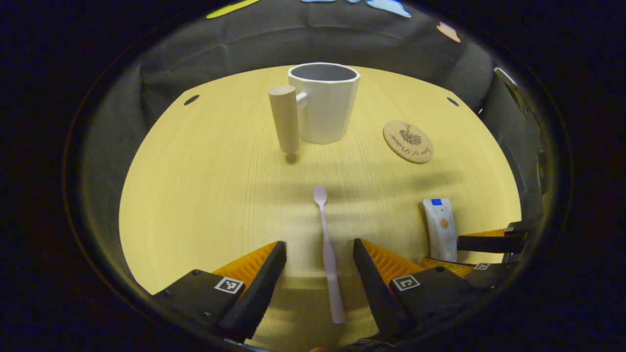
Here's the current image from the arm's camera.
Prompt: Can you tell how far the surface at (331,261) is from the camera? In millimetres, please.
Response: 134 mm

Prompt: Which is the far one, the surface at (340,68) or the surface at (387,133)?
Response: the surface at (387,133)

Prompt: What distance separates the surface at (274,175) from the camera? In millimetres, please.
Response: 188 mm

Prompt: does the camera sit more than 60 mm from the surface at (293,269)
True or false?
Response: true

